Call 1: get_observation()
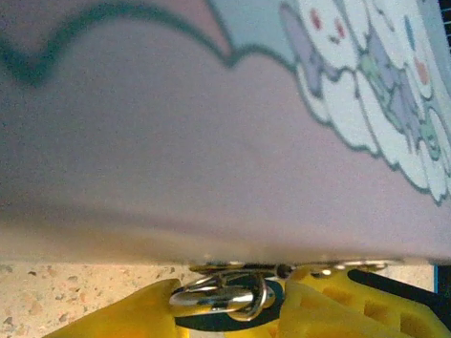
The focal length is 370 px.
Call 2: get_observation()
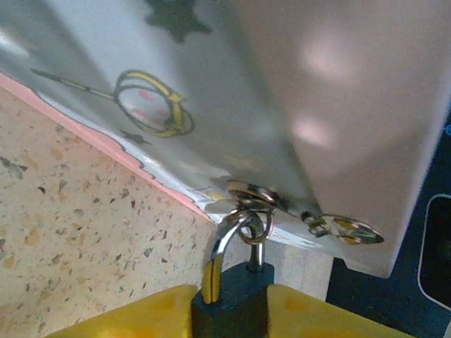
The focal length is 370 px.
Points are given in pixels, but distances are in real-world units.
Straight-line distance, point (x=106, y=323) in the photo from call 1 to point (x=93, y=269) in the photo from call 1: 62 mm.
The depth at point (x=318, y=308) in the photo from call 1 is 76 mm.
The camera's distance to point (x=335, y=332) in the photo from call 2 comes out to 70 mm.
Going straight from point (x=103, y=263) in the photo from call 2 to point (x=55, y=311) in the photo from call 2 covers 18 mm.
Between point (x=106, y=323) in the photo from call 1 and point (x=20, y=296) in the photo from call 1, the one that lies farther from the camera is point (x=20, y=296) in the photo from call 1.
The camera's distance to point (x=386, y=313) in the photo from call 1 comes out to 115 mm.
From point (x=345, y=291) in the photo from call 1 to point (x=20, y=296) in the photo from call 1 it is 99 mm.
